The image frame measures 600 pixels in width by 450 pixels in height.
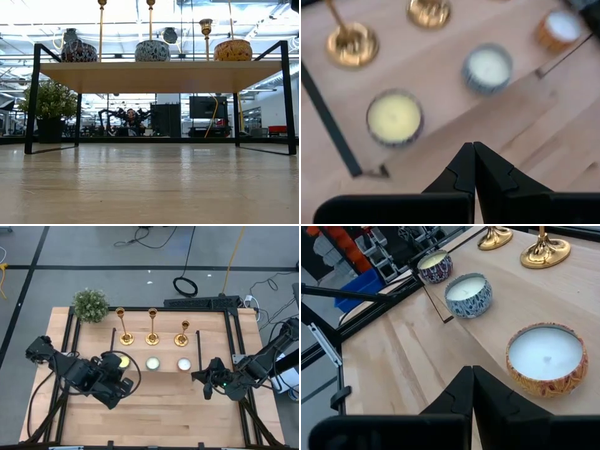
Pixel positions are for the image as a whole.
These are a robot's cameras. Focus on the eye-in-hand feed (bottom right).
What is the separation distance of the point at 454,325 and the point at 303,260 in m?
4.627

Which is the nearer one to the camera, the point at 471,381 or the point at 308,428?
the point at 471,381

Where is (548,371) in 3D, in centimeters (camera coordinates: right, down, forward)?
(7.3, 2.5, 14.9)

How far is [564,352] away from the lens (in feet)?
0.494

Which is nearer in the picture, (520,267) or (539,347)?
(539,347)

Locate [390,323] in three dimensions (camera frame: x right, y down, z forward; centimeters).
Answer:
(-18.5, -4.5, 63.0)

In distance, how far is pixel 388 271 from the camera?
2.249 meters

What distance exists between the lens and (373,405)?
1.460 feet

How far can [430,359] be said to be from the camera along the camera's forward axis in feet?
1.522

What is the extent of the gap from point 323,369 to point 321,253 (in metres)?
1.355

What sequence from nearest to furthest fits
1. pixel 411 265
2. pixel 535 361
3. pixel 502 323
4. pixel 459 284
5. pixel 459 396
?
pixel 459 396 → pixel 535 361 → pixel 502 323 → pixel 459 284 → pixel 411 265

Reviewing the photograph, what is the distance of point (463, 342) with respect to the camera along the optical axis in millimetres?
455

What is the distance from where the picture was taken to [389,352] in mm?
542

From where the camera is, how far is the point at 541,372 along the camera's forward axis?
0.152m

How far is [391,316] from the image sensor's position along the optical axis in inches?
25.72

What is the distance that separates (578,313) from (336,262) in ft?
9.289

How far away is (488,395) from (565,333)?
11.9 centimetres
